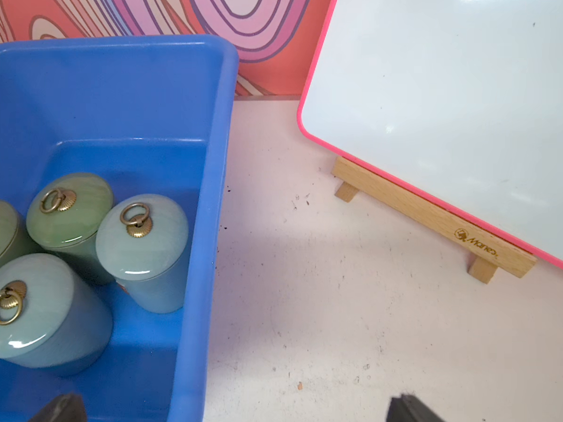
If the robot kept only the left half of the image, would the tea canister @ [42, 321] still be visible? yes
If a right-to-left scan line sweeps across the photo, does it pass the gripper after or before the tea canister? before
